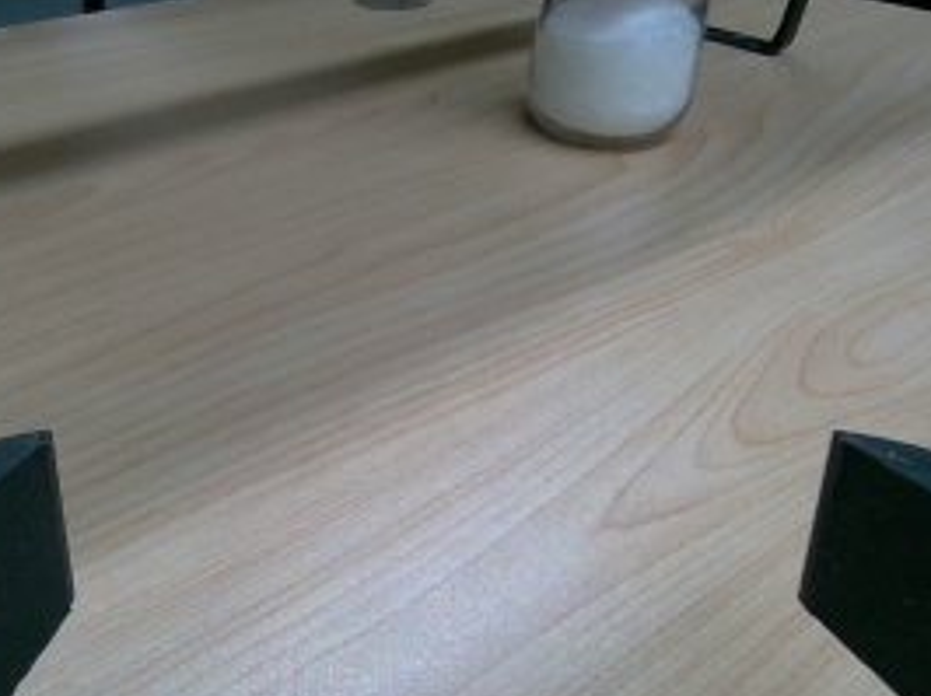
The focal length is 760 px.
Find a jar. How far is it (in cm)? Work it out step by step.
Location: (617, 43)
Edges: (530, 69), (694, 69)
Span in the image = 694 - 530 = 164 px
True span: about 4.6 cm
Distance = focal length * true span / span in the image = 760 * 4.6 / 164 = 21.3 cm
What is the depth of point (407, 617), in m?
0.102
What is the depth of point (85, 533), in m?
0.112
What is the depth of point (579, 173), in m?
0.214
